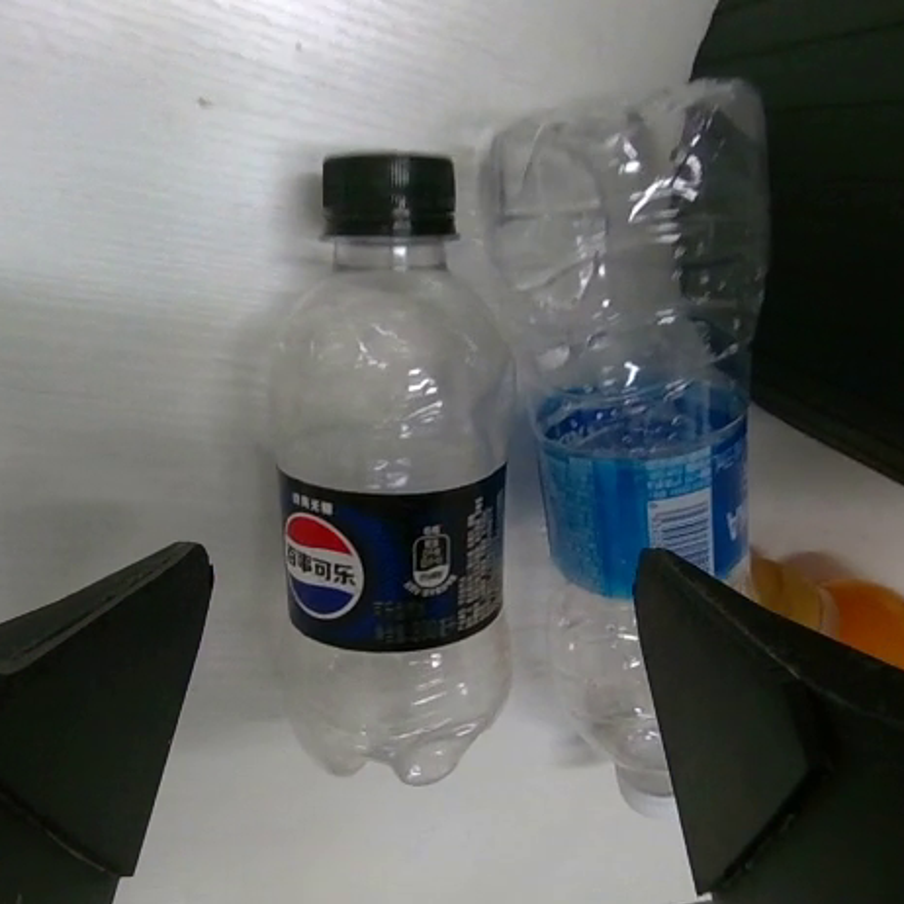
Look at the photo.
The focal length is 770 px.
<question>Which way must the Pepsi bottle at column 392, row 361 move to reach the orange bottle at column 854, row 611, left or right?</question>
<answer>right</answer>
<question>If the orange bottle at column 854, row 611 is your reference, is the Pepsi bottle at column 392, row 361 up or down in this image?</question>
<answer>up</answer>
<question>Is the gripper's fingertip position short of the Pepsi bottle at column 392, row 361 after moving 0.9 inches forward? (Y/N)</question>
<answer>Y</answer>
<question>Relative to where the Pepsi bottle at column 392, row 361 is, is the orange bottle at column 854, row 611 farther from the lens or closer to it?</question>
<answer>farther</answer>
